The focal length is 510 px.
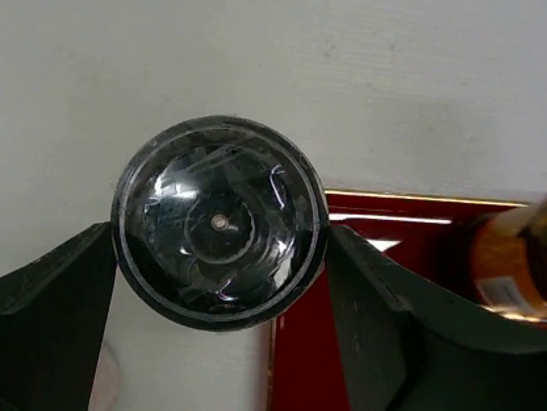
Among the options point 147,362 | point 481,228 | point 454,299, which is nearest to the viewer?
point 454,299

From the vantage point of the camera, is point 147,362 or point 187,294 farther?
point 147,362

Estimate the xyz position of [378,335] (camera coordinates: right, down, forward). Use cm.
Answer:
(1.9, 2.4, 9.9)

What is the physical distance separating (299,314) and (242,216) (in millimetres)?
166

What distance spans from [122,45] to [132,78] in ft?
0.08

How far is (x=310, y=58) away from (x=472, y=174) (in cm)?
12.5

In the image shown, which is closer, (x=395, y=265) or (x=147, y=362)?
(x=395, y=265)

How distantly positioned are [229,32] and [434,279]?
0.657 ft

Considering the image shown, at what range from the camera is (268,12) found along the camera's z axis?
33.5cm

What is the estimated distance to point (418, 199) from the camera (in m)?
0.30

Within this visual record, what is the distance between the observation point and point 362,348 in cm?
11.1

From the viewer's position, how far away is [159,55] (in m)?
0.32

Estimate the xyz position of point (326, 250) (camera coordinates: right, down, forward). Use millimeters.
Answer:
(15, 13, 149)

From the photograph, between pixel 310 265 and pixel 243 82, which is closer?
pixel 310 265

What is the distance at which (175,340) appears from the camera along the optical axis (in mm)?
294

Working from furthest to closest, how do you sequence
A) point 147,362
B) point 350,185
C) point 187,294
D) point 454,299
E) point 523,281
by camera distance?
point 350,185
point 147,362
point 523,281
point 187,294
point 454,299

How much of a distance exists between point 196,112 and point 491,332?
10.53 inches

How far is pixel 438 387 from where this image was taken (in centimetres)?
7.1

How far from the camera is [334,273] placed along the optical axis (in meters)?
0.14

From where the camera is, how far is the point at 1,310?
0.08m

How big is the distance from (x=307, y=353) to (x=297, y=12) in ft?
0.71

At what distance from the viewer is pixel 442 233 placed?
31.2cm

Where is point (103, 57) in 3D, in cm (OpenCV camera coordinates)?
(-11.0, -9.6, 32.0)
